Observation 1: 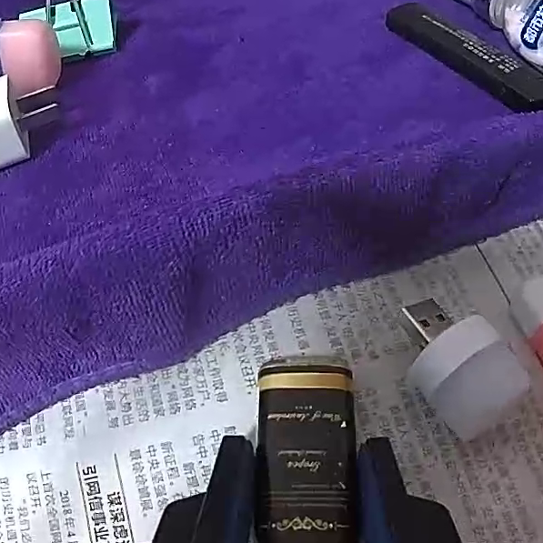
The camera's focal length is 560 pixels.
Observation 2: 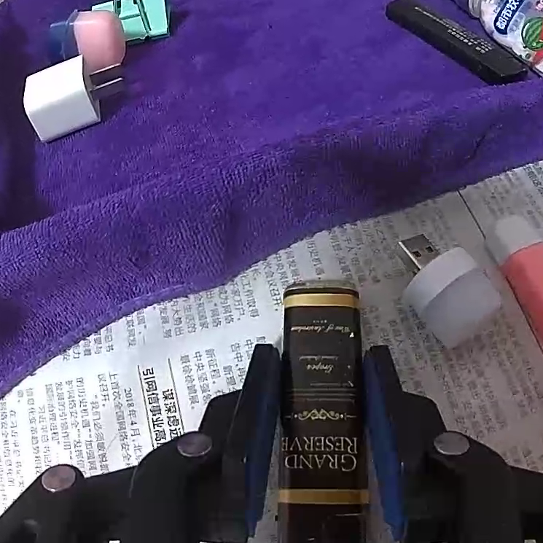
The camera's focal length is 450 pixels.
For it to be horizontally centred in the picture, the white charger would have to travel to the left.
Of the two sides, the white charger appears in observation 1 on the right.
